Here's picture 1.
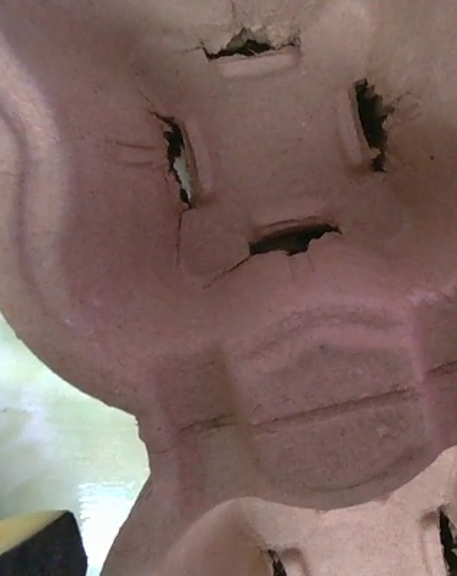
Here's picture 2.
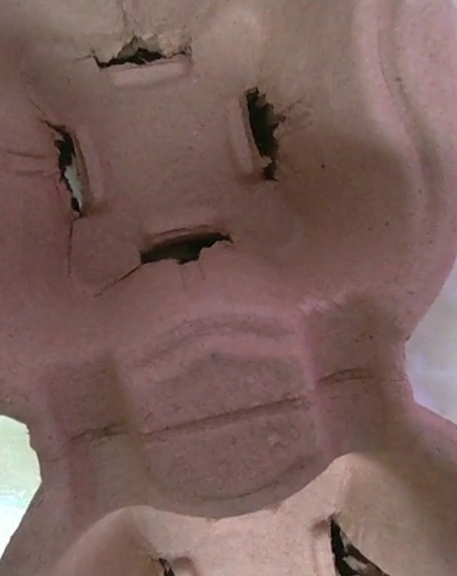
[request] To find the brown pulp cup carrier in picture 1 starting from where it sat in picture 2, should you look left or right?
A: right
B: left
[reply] A
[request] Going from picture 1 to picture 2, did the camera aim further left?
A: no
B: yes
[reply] A
